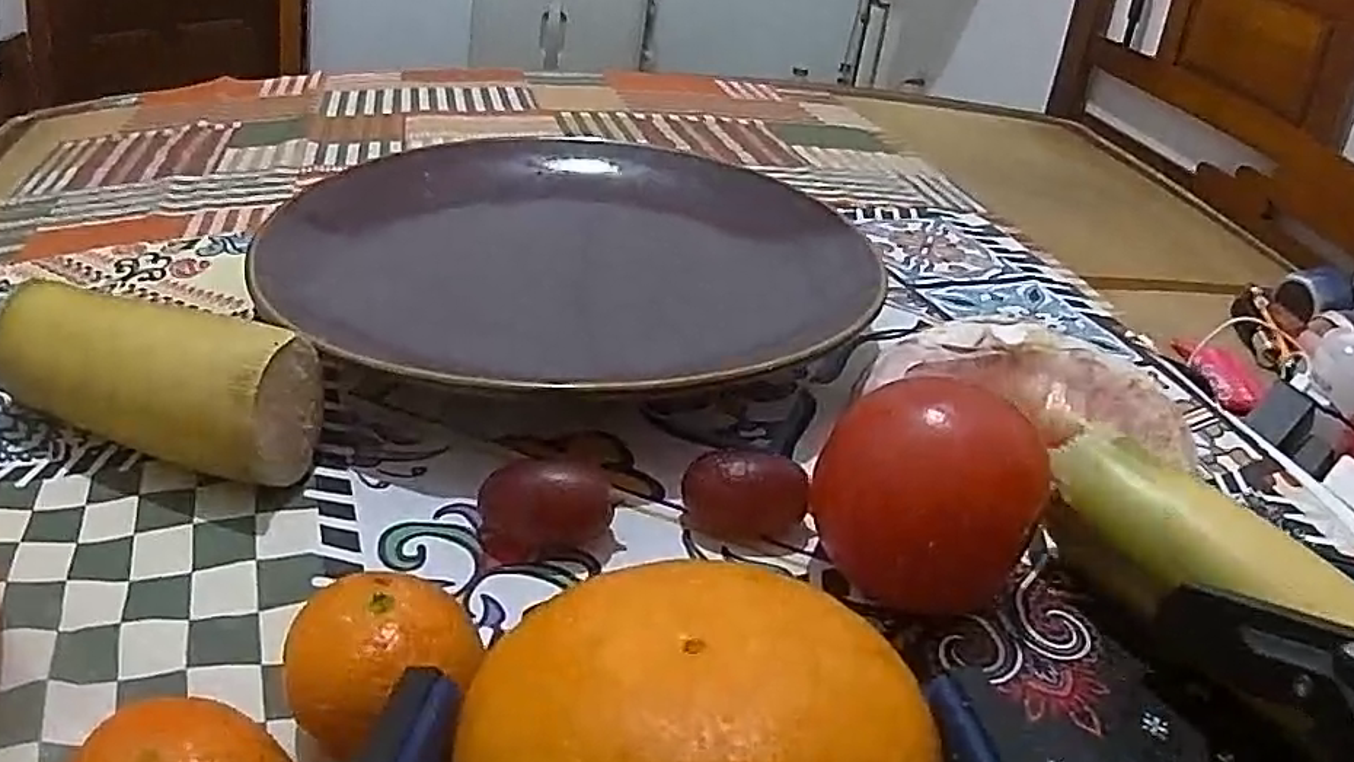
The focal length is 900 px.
<question>In a right-to-left scan of the image, is the tomato at pixel 935,480 met before or after the midpoint?</question>
<answer>before</answer>
<question>If this photo were rotated 180 degrees, would the tomato at pixel 935,480 end up left of centre?</question>
<answer>yes</answer>
